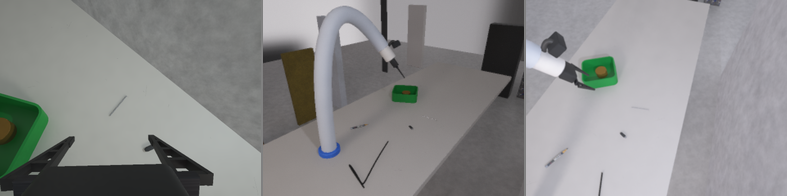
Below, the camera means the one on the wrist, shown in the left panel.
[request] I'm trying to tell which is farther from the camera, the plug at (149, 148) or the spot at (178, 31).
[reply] the spot at (178, 31)
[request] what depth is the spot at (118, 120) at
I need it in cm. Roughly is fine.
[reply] roughly 39 cm
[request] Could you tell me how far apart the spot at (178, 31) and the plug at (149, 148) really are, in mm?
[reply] roughly 585 mm
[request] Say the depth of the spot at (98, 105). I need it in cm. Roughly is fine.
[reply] roughly 40 cm
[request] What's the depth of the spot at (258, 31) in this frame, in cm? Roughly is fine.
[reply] roughly 54 cm
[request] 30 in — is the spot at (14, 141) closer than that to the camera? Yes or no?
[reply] yes
